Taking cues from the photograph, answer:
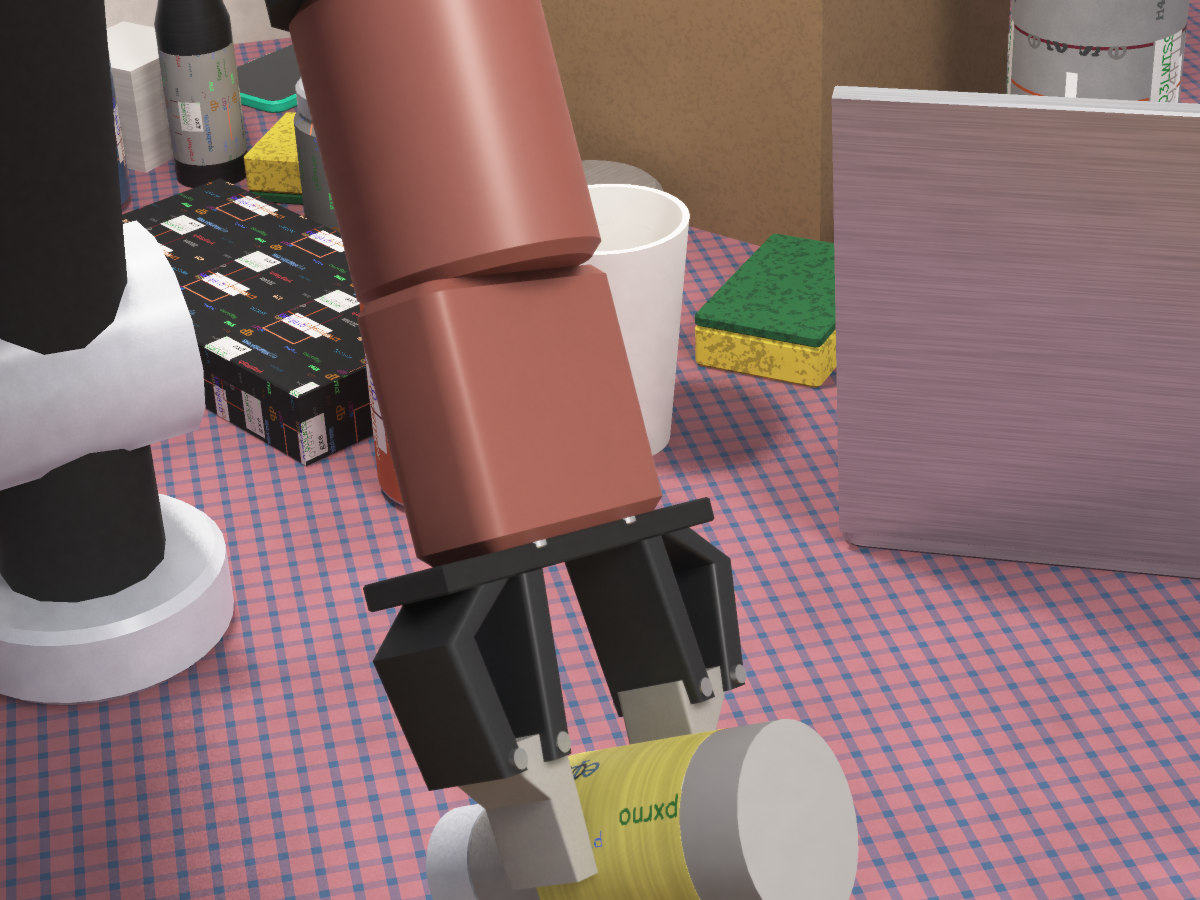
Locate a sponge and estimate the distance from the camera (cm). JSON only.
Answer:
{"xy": [774, 315], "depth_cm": 107.6}

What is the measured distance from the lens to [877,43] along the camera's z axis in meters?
1.172

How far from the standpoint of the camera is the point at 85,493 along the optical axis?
853mm

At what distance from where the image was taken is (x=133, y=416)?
84.1 centimetres

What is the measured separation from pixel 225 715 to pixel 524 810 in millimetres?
405

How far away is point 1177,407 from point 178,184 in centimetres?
66.6

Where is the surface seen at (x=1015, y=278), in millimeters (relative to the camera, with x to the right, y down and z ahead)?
(156, -64, 840)

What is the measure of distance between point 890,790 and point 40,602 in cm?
33.6

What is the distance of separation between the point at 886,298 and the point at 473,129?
40.0cm

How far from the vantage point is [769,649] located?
0.888m

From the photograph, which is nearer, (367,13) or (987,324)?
(367,13)

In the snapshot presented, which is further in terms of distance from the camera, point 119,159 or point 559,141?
point 119,159

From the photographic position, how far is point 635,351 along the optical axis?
98.3 cm

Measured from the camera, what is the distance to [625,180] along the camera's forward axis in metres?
1.206

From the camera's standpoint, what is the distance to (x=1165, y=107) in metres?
0.783

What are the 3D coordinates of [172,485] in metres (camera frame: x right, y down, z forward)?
(-0.194, 0.016, 1.017)

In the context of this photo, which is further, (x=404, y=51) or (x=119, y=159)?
(x=119, y=159)

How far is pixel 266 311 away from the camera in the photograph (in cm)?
108.2
